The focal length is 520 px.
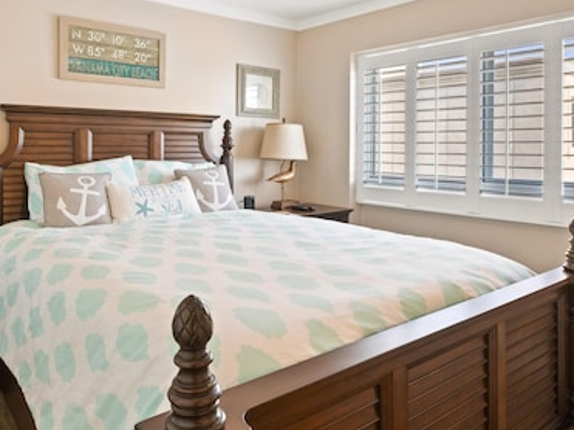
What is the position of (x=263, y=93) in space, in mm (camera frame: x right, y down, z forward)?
(-211, -1047, 4467)

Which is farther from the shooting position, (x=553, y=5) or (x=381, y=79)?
(x=381, y=79)

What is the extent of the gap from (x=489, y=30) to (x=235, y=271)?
264cm

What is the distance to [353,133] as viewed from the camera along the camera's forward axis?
436cm

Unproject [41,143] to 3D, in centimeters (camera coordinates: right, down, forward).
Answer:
(-154, -45, 309)

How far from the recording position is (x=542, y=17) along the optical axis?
3.28 m

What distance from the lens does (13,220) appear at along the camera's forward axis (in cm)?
297

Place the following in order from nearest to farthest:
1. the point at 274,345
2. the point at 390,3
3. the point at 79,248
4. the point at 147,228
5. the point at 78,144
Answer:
the point at 274,345
the point at 79,248
the point at 147,228
the point at 78,144
the point at 390,3

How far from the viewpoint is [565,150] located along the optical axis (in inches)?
128

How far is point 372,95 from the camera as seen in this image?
4.24m

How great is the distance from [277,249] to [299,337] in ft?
3.12

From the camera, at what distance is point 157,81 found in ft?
12.1

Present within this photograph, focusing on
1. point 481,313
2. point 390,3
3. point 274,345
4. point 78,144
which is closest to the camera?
point 274,345

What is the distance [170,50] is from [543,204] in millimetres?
2725

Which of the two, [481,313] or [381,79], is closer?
[481,313]

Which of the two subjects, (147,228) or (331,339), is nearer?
(331,339)

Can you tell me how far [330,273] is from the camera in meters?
1.83

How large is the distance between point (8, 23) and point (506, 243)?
344 cm

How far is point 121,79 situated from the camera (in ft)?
11.5

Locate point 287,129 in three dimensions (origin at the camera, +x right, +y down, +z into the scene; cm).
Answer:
(-1, -70, 425)

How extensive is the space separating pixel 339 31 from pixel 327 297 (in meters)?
3.34

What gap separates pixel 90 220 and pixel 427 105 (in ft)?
8.22

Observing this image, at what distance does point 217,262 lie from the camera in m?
1.96
